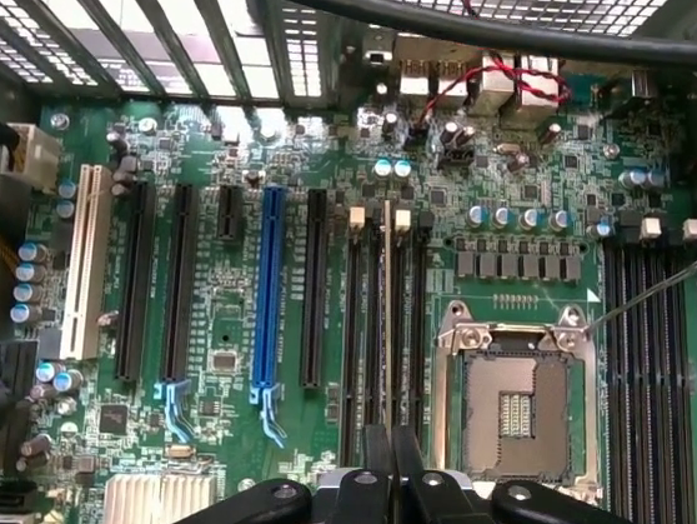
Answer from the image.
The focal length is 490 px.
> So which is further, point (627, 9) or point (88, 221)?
Point (88, 221)
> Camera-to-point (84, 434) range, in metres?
0.220 meters
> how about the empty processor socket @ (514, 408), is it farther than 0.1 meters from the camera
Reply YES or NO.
YES
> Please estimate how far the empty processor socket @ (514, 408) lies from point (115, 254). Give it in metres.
0.199 meters
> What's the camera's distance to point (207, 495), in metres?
0.214 meters
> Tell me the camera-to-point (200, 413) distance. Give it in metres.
0.223 meters
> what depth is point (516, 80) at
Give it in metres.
0.216 meters
